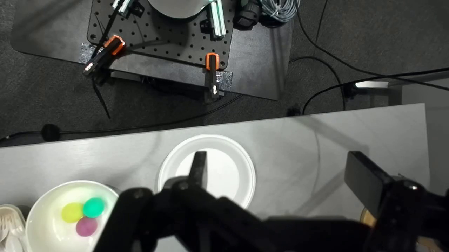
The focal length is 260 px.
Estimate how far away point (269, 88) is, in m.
0.64
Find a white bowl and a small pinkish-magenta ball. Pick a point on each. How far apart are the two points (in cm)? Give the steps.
White bowl: at (44, 224), depth ~ 49.4 cm
Small pinkish-magenta ball: at (86, 226), depth ~ 51.1 cm
Offset across the image ~ 7.4 cm
Depth offset = 51.1 - 49.4 = 1.7 cm
Distance = sqrt(offset across the image**2 + depth offset**2) = sqrt(7.4**2 + 1.7**2) = 7.6 cm
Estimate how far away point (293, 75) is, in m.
1.51
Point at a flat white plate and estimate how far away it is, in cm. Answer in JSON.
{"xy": [224, 175], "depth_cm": 61.1}
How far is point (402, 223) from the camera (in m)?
0.09
